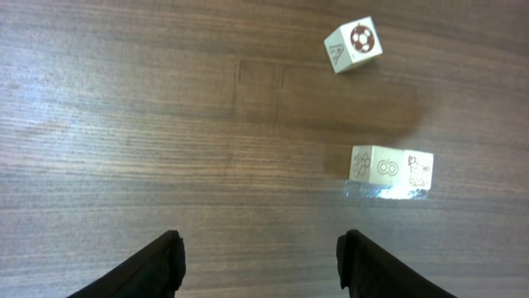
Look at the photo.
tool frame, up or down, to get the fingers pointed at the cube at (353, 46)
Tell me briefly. The gripper should go up.
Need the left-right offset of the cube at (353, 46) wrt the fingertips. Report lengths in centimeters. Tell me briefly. Just about 6.8 centimeters right.
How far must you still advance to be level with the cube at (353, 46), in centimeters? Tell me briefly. The cube at (353, 46) is 14.9 centimeters ahead.
